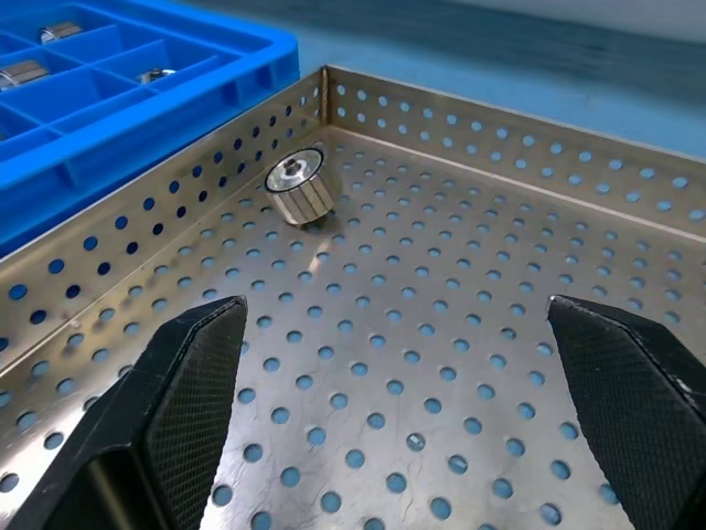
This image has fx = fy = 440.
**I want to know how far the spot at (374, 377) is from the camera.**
16.7 centimeters.

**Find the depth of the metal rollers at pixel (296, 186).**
21.2 centimeters.

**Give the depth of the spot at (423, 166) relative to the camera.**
26.9 centimeters.

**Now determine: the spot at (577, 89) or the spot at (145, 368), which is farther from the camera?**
The spot at (577, 89).

